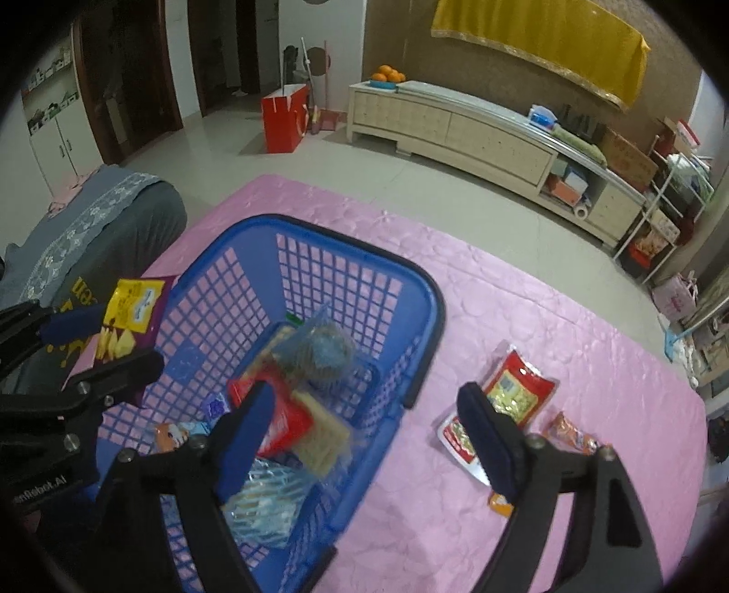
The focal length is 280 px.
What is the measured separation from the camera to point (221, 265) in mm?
198

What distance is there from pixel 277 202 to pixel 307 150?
122.0 centimetres

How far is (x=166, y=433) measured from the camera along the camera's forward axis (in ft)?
0.520

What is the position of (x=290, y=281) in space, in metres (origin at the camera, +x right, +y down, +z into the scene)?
(-0.068, -0.026, 0.247)

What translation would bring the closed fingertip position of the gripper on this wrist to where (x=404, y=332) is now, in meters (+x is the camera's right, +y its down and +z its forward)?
(0.028, -0.020, 0.076)

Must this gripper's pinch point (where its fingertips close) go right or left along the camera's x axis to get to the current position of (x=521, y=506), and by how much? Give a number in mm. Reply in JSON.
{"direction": "right", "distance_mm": 37}

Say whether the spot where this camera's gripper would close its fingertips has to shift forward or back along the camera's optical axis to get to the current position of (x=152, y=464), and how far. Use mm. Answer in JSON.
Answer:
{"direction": "back", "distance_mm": 74}

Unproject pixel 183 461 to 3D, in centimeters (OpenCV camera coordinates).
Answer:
(-5.3, 4.4, 5.9)

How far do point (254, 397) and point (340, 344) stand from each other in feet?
0.496

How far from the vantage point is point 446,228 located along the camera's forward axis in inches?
41.70

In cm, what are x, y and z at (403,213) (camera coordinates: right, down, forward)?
(15.7, -39.4, 108.9)

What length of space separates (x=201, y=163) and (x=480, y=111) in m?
1.600

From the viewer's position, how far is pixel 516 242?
41.55 inches

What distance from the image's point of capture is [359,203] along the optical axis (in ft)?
1.368

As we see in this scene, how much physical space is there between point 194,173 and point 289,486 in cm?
174.2

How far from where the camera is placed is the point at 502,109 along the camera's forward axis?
3.414 ft

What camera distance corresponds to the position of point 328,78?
54.90 inches

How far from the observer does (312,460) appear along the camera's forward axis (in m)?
0.180

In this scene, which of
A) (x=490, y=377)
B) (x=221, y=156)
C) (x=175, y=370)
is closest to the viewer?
(x=175, y=370)

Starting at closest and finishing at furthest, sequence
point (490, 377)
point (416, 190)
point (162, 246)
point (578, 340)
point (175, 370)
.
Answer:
point (175, 370)
point (490, 377)
point (578, 340)
point (162, 246)
point (416, 190)

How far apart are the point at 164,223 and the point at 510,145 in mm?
1422

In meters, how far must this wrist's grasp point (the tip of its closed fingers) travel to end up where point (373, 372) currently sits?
0.145

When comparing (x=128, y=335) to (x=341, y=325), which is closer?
(x=128, y=335)

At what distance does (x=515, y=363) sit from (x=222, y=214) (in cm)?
47.0

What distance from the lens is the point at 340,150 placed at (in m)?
1.381

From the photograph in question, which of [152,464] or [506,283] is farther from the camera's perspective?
[506,283]
